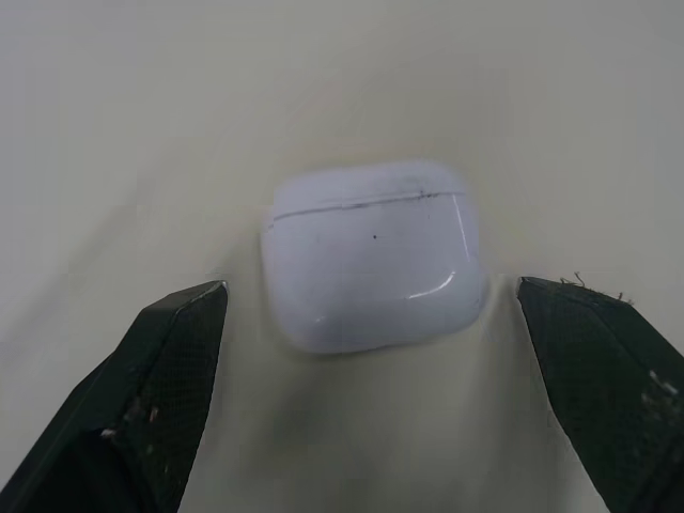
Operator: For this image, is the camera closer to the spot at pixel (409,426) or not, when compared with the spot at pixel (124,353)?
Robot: no
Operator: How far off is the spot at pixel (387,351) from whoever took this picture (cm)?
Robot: 9.8 cm
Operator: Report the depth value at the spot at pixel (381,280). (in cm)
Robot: 8.4 cm
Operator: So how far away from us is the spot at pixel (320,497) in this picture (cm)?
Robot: 8.7 cm
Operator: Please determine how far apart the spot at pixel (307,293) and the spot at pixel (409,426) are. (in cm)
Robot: 3.9 cm
